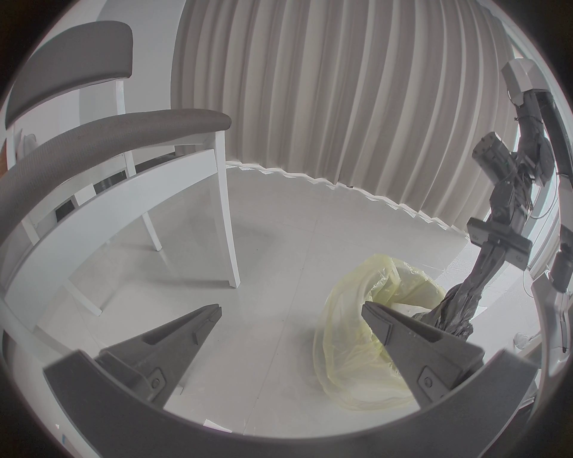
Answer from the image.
Note to self: check how much farther the spot at (307, 207) is from the camera than the spot at (257, 325).
1) 125 millimetres
2) 258 millimetres
3) 533 millimetres
3

How far into the scene is the spot at (336, 187), counting from the camera?
1) 2277 millimetres
2) 1253 millimetres
2

The spot at (271, 192) or the spot at (184, 169), which one's closer?
1) the spot at (271, 192)
2) the spot at (184, 169)
2

Report the point-to-point distance between the spot at (184, 169) and the spot at (257, 325).
1) 398 millimetres
2) 220 millimetres
1

Checking: how far is the spot at (336, 187) from the spot at (368, 98)?
1) 443 millimetres
2) 158 millimetres
3) 742 millimetres
4) 265 millimetres
3

From the camera, how far is the spot at (408, 125)?
1) 186 millimetres
2) 383 millimetres
3) 1633 millimetres
4) 791 millimetres
4

Need depth of the spot at (368, 98) from the camera.
1) 812 millimetres
2) 3842 millimetres
3) 2289 millimetres
4) 1363 millimetres
1

Estimate the real-world distance between the spot at (408, 125) and the spot at (307, 207).
1) 417 millimetres
2) 1512 millimetres
3) 640 millimetres
4) 984 millimetres
4

